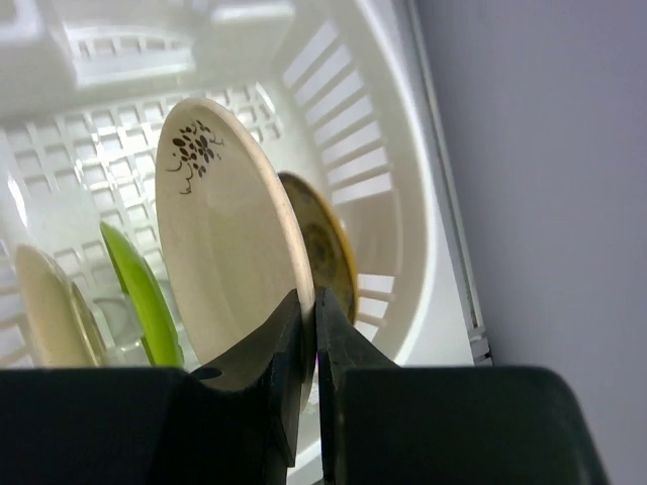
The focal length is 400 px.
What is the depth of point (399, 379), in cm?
3.3
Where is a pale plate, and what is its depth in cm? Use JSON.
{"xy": [51, 313], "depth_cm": 23.5}
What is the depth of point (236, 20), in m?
0.313
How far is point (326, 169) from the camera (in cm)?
41.9
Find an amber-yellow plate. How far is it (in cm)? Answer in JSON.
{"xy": [330, 244], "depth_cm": 30.2}
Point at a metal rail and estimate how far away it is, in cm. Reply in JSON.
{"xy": [455, 253], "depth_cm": 54.3}
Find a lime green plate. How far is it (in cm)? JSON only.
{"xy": [141, 293], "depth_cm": 24.1}
